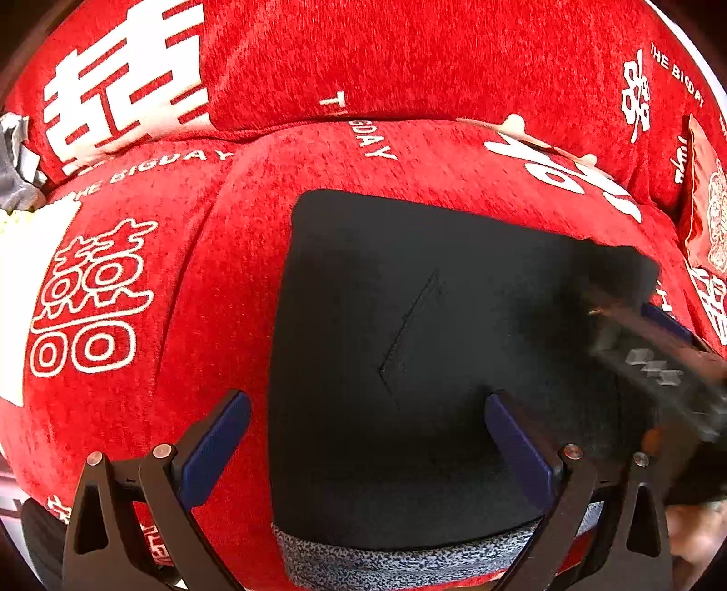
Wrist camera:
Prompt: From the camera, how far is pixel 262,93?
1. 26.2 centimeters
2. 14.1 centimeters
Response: 1

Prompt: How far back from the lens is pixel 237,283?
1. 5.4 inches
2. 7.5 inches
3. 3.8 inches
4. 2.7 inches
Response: 2

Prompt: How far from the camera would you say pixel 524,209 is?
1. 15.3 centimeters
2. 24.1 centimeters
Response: 2

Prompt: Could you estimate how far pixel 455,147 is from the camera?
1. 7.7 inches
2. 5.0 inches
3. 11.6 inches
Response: 3

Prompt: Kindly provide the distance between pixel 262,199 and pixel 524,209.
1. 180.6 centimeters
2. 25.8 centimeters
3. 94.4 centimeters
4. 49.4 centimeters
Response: 2

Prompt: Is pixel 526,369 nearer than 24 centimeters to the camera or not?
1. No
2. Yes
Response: 2

